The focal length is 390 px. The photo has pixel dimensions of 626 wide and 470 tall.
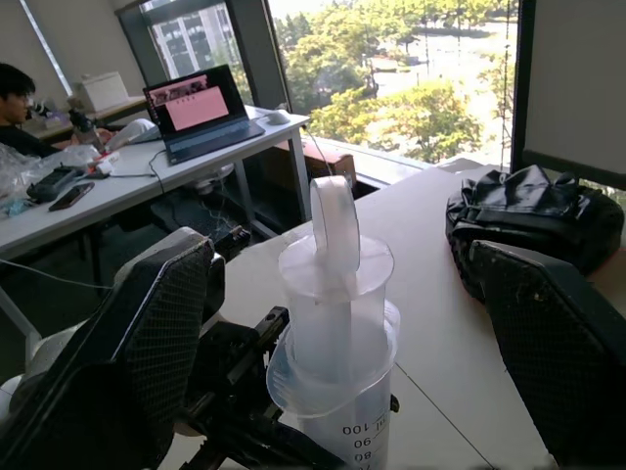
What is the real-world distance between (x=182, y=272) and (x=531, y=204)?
0.477 metres

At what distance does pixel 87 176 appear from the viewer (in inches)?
41.73

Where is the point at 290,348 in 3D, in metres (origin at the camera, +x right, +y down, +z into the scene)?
(-0.006, 0.049, 0.173)

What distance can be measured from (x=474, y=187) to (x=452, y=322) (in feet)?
0.619

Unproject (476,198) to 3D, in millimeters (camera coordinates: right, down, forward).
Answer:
(220, -48, 500)

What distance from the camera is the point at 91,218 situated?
3.096ft

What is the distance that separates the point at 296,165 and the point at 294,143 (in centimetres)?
6.3

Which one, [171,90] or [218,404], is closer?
[218,404]

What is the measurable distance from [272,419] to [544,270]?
0.489 feet

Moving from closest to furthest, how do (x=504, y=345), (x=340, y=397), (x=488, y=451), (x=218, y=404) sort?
1. (x=504, y=345)
2. (x=340, y=397)
3. (x=218, y=404)
4. (x=488, y=451)

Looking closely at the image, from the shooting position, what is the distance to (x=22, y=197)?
3.410 feet

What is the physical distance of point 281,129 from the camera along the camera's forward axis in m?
1.042

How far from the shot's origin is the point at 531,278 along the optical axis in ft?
0.253

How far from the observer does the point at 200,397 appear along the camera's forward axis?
0.190 m

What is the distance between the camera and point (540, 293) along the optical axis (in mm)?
74

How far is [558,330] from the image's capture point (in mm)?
69

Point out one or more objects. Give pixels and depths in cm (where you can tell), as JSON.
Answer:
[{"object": "person", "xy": [22, 98]}, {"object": "laptop", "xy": [201, 112], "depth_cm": 104.8}, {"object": "plunger ring", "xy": [335, 220]}]

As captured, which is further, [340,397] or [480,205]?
[480,205]
